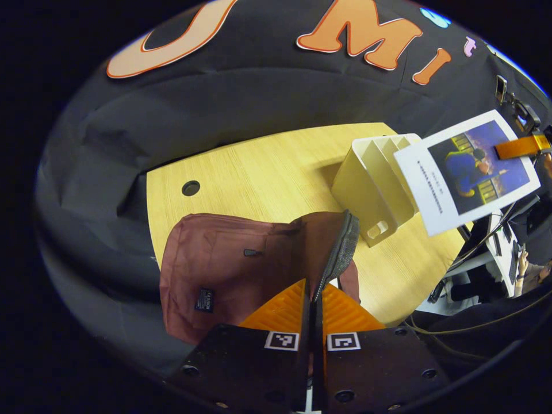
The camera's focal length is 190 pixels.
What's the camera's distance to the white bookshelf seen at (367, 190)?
The z-distance from the camera to the white bookshelf seen at (367, 190) is 38 centimetres.
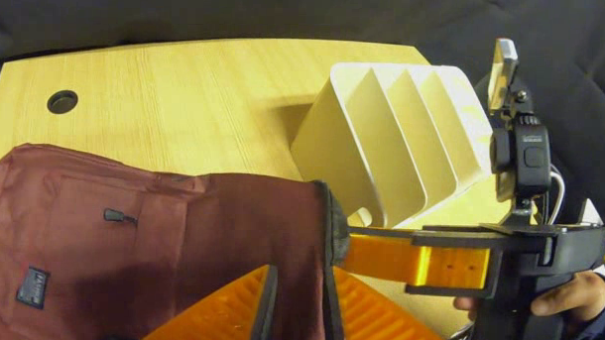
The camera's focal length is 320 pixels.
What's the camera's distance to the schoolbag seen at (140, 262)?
The z-distance from the camera to the schoolbag seen at (140, 262) is 30 centimetres.
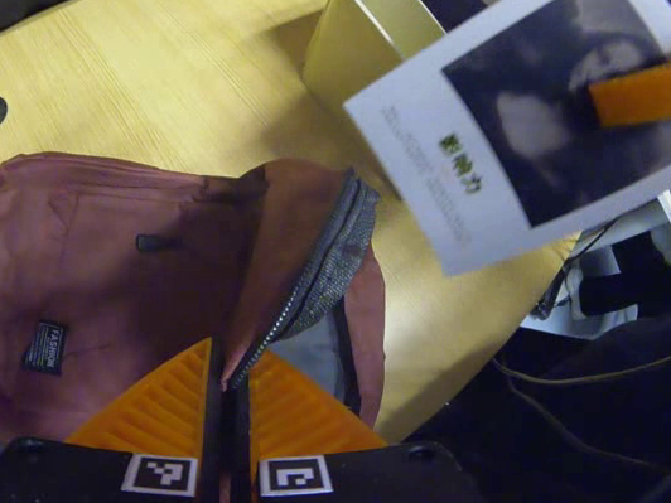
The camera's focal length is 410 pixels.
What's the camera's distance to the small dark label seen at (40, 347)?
The z-distance from the camera to the small dark label seen at (40, 347) is 27 centimetres.
